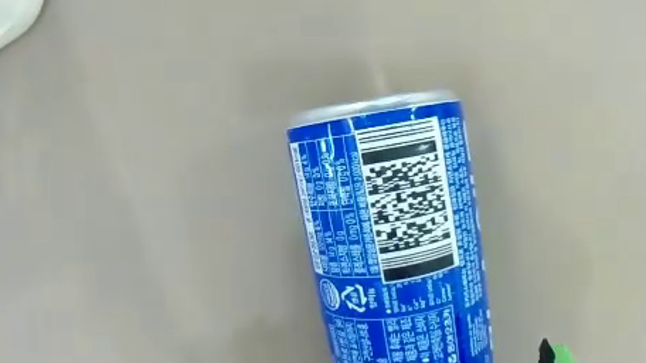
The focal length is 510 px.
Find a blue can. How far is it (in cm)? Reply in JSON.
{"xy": [404, 312], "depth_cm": 13.5}
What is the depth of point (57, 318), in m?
0.182
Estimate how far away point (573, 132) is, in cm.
17.9
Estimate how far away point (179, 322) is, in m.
0.185
